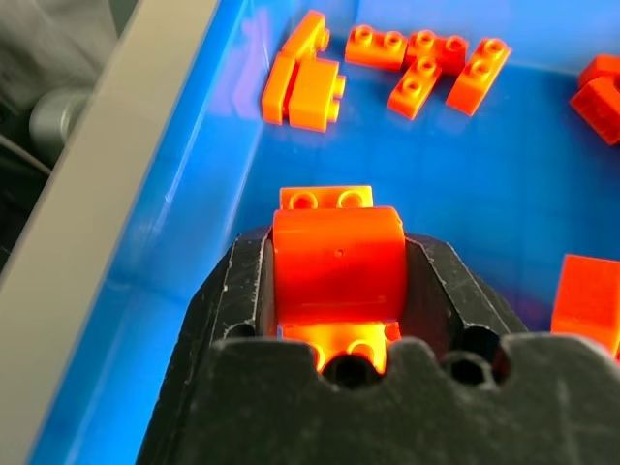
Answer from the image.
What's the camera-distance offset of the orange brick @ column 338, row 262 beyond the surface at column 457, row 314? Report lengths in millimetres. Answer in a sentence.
Taking the surface at column 457, row 314 as the reference, the orange brick @ column 338, row 262 is farther away by 25 mm.
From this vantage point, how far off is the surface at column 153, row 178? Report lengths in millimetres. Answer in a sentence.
The surface at column 153, row 178 appears at a camera distance of 106 mm.
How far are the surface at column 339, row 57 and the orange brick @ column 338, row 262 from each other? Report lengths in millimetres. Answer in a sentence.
The surface at column 339, row 57 and the orange brick @ column 338, row 262 sit about 149 mm from each other.
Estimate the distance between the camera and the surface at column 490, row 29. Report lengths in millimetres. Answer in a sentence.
Along the camera's viewing axis, the surface at column 490, row 29 is 190 mm out.
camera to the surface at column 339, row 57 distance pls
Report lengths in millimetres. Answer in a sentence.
The surface at column 339, row 57 has a depth from the camera of 201 mm.
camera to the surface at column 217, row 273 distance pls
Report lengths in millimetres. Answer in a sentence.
Measured from the camera, the surface at column 217, row 273 is 80 mm away.
